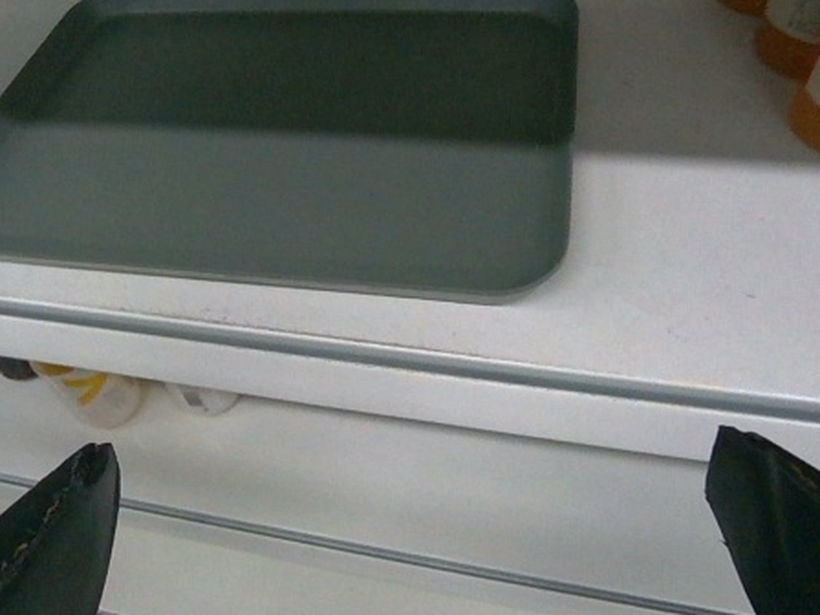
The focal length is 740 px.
> Is the tray at pixel (233, 178) found on the right side of the jaws from the camera's view?
no
> How much more forward travel do the fingers need to be level with the tray at pixel (233, 178), in centimeters? Use a full sentence.
Measured along the approach axis, the fingertips are short of the tray at pixel (233, 178) by 30.0cm.
